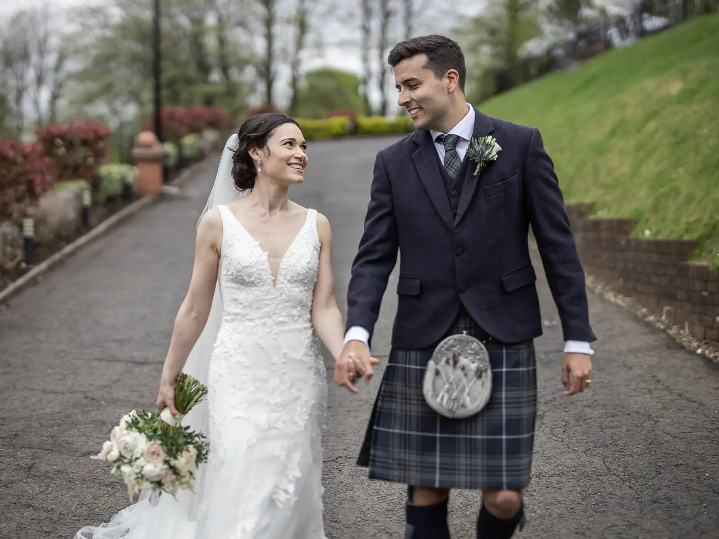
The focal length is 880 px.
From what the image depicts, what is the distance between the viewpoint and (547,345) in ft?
28.1

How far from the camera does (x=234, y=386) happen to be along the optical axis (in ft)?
13.3

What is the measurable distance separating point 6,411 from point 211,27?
36758mm

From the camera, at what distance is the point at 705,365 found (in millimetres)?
7566

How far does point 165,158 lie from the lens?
22.7 metres

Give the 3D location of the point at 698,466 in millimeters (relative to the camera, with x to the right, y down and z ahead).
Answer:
(2055, 1193, 5391)

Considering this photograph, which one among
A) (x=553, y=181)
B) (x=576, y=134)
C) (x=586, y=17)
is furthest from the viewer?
(x=586, y=17)

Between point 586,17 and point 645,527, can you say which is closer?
point 645,527

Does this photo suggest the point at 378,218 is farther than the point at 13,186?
No

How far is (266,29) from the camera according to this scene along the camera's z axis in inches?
1777

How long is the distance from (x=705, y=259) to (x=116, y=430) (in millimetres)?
6289

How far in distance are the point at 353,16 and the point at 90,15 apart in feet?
53.5

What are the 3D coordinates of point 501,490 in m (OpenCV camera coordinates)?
(0.53, 0.83, 3.33)

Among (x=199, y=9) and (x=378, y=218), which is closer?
(x=378, y=218)

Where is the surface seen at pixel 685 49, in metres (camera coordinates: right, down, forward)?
(6.13, -4.15, 16.75)

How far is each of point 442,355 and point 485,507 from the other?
0.63m

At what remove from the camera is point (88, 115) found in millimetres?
40920

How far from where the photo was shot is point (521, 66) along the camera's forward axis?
3254 cm

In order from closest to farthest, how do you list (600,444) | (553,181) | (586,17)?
(553,181), (600,444), (586,17)

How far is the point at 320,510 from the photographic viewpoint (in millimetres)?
4138

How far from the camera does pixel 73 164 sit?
653 inches

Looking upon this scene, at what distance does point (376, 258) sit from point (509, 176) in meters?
0.62

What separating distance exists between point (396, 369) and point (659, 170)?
8.38 m
